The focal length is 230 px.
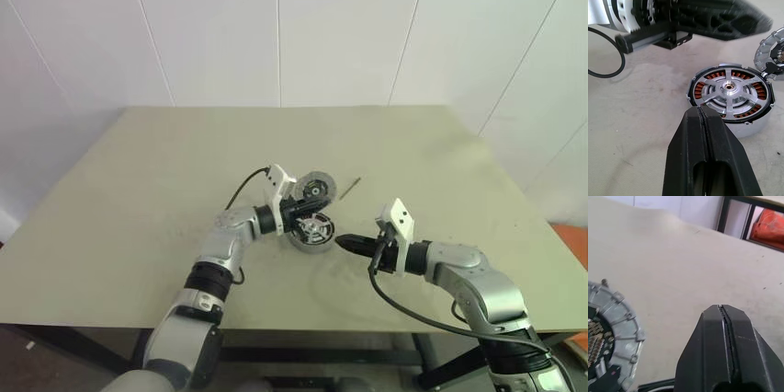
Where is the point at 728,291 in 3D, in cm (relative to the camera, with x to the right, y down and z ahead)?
(6.2, -0.4, 33.5)

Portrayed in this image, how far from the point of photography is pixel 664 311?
0.868 feet

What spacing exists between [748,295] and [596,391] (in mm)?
255

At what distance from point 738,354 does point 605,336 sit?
112 millimetres

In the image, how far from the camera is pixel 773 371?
0.201 feet

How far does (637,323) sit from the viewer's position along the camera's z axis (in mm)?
160

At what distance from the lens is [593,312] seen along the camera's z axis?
15.6cm

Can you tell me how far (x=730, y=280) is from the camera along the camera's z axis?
1.202 ft

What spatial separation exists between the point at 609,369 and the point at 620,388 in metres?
0.014

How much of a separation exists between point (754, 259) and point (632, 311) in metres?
0.368

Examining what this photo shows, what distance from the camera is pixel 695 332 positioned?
7.7 cm

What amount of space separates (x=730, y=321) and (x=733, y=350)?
1.3cm

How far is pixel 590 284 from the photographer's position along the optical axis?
162mm

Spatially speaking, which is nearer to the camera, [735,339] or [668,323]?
[735,339]

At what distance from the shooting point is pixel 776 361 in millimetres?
65

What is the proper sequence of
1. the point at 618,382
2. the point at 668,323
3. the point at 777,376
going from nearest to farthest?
the point at 777,376
the point at 618,382
the point at 668,323

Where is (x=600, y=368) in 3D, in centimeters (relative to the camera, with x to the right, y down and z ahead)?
(-5.2, 4.6, 14.1)

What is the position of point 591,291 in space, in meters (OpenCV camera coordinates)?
(-0.066, -0.002, 0.161)

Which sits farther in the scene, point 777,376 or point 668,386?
point 668,386

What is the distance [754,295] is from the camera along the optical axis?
0.338 metres

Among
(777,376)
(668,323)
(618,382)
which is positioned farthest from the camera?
(668,323)

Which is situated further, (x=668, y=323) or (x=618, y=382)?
(x=668, y=323)

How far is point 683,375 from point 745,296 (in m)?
0.283
